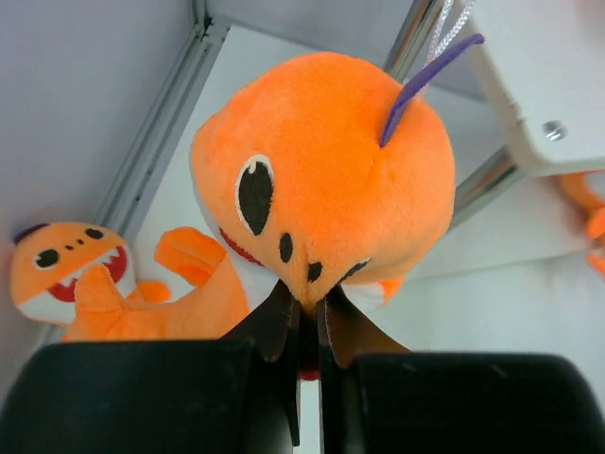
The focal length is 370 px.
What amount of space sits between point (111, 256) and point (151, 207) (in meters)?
0.123

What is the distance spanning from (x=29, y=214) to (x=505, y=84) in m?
0.450

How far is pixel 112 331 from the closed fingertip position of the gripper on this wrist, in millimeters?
114

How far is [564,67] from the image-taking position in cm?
22.3

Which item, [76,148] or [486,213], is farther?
[486,213]

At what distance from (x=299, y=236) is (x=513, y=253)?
0.490 metres

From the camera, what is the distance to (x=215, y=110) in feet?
1.915

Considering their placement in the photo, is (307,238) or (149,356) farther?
(307,238)

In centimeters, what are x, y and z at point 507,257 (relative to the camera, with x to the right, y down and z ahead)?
(27.1, 4.1, 49.8)

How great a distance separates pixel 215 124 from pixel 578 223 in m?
0.596

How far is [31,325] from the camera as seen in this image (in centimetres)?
43.1

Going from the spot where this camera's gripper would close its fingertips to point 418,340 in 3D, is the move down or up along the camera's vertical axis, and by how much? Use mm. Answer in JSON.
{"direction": "down", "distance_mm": 133}

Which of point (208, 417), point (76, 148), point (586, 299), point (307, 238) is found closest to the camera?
point (208, 417)

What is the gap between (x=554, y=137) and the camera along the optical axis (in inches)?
7.85

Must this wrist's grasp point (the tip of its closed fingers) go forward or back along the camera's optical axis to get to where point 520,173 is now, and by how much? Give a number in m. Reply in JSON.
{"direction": "forward", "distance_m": 0.075}

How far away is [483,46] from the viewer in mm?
218

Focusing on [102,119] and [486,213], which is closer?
[102,119]

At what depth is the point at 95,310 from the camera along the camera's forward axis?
0.196 m

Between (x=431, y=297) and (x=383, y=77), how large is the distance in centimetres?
45.5

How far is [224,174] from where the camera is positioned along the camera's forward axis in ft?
0.391

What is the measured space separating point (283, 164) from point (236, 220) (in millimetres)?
24

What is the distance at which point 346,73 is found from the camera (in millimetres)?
118

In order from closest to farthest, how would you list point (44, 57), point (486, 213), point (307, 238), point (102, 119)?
point (307, 238) → point (44, 57) → point (102, 119) → point (486, 213)

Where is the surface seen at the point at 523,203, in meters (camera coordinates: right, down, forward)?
(0.317, -0.035, 0.537)

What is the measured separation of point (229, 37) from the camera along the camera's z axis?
2.123 feet

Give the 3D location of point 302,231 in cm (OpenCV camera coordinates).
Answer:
(-0.1, 0.1, 10.4)

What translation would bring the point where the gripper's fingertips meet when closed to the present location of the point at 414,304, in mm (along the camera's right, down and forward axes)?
(149, 88, 366)
